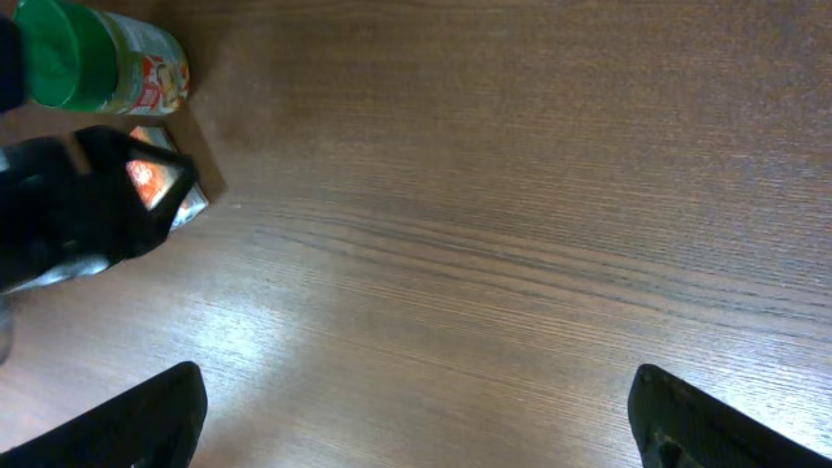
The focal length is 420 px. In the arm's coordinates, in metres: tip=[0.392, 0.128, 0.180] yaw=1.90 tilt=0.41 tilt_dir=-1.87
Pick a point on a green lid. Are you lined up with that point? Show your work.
Green lid: at (68, 50)
Where the gripper would land: (513, 235)
Offset right in the picture: about -0.259 m
Offset up in the picture: about 0.113 m
Picture right, in the arm's axes = (cos(yaw), sin(yaw)) = (cos(1.90), sin(1.90)) = (-0.323, 0.946)
Picture up, in the arm's axes = (-sin(yaw), cos(yaw)) = (-0.946, -0.323)
Move = offset right * picture right + offset up * picture up = -0.259 * (-0.323, 0.946) + 0.113 * (-0.946, -0.323) = (-0.023, -0.282) m
New position = tip + move = (0.392, 0.128) + (-0.023, -0.282) = (0.369, -0.154) m
Length of the move = sqrt((-0.023)^2 + (-0.282)^2) = 0.283 m
Lined up (within 0.02 m)? 0.283 >= 0.02, so no
